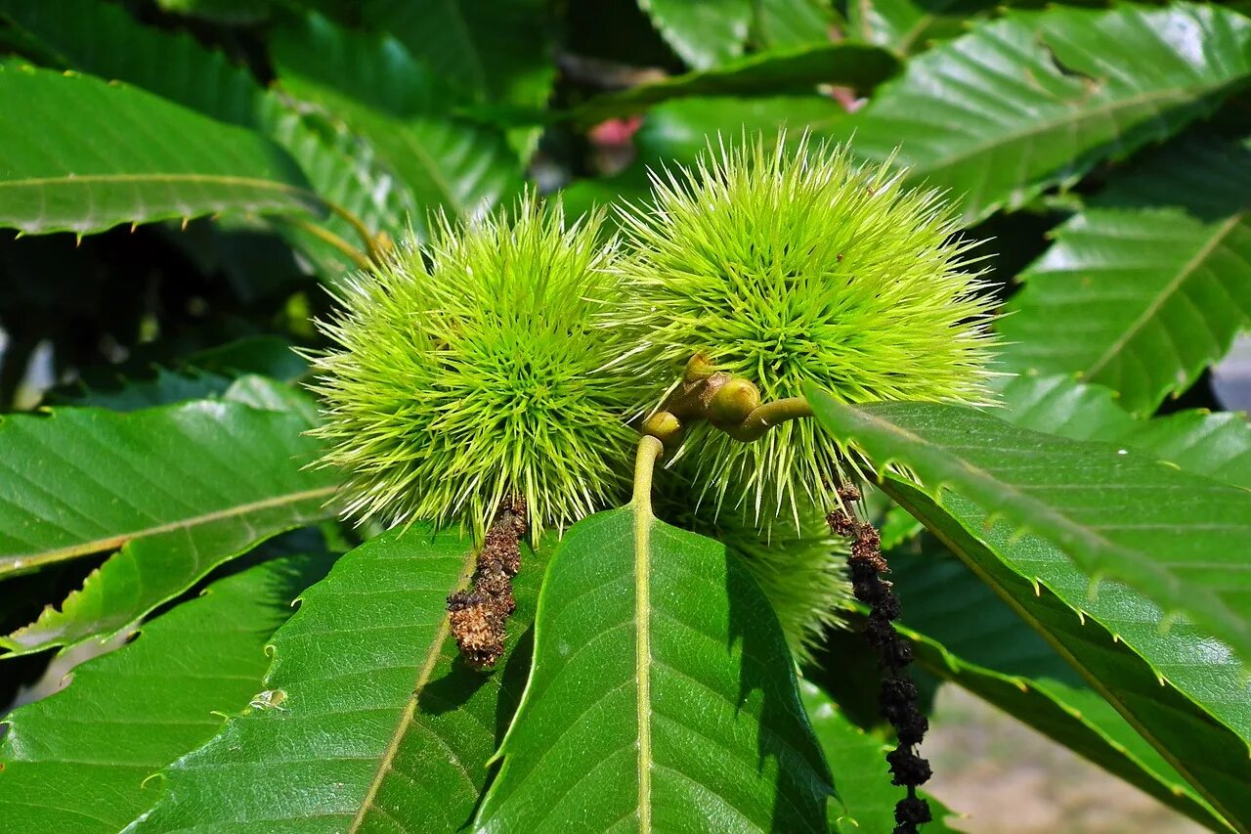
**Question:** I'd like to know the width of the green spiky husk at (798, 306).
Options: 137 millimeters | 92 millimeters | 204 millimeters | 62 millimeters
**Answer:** 62 millimeters

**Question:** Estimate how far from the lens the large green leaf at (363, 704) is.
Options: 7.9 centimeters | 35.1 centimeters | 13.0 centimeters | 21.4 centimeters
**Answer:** 21.4 centimeters

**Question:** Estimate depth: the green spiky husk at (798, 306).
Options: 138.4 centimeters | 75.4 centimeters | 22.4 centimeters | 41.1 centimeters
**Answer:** 22.4 centimeters

